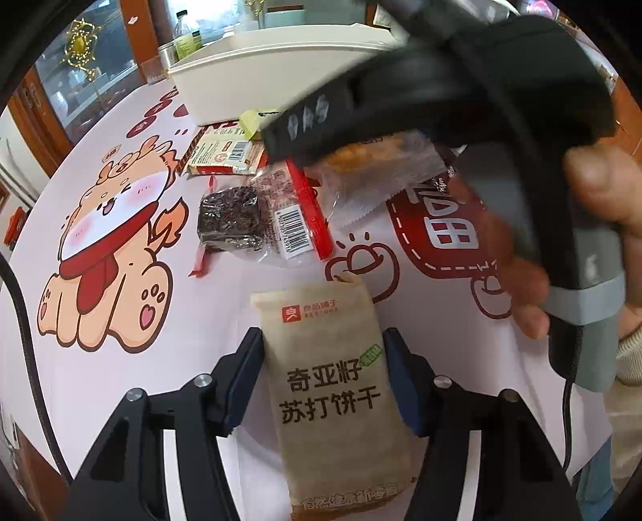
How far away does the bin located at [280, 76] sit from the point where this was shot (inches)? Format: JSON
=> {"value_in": 7.2}
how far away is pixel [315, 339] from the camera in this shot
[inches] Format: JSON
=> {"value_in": 4.4}
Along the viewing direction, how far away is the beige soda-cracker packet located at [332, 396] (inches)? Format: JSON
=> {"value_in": 4.0}
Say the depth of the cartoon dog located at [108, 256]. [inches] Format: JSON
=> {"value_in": 6.0}
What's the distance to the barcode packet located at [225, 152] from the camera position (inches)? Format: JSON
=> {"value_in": 7.1}
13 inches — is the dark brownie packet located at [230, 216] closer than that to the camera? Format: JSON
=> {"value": true}
